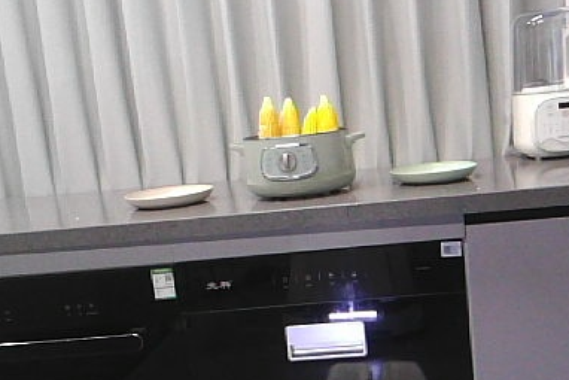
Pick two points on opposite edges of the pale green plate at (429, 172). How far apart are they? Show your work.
Actual size ≈ 18.4 cm
Edge pixels: (390, 175), (474, 170)
Size in pixels = √((474 − 390)² + (175 − 170)²) = 84 px
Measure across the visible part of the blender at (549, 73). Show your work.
Actual size ≈ 36.0 cm
Edge pixels: (544, 10), (557, 156)
Size in pixels = √((557 − 544)² + (156 − 10)²) = 147 px
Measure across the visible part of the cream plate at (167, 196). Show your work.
Actual size ≈ 18.1 cm
Edge pixels: (127, 202), (212, 191)
Size in pixels = √((212 − 127)² + (202 − 191)²) = 86 px
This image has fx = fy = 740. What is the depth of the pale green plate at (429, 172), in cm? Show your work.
Distance from the camera = focal length × actual size / size in pixels = 740 × 18.4 / 84 = 162.1 cm
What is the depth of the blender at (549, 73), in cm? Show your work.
Distance from the camera = focal length × actual size / size in pixels = 740 × 36.0 / 147 = 181.2 cm
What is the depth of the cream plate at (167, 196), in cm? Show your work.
Distance from the camera = focal length × actual size / size in pixels = 740 × 18.1 / 86 = 155.7 cm
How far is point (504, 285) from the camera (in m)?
1.46
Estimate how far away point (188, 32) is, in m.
2.00
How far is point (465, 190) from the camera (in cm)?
148.2
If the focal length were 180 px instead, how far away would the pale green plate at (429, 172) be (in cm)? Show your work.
Distance from the camera = focal length × actual size / size in pixels = 180 × 18.4 / 84 = 39.4 cm
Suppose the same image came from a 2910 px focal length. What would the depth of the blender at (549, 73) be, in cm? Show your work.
Distance from the camera = focal length × actual size / size in pixels = 2910 × 36.0 / 147 = 712.7 cm
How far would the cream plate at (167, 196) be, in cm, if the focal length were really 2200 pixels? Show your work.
Distance from the camera = focal length × actual size / size in pixels = 2200 × 18.1 / 86 = 463.0 cm
